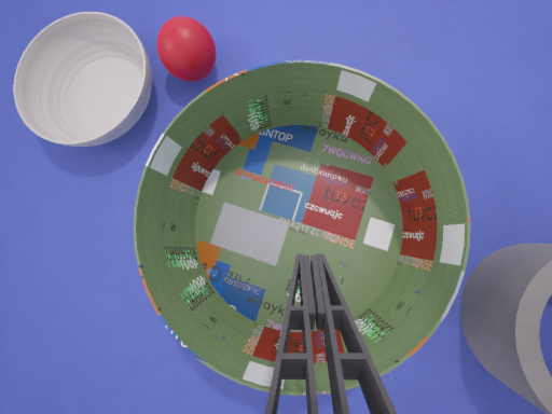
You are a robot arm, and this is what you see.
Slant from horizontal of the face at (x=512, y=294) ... 90 degrees
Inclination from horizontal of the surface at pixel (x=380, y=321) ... 85 degrees
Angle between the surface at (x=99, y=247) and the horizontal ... 0 degrees
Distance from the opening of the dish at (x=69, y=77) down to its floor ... 1.1 in
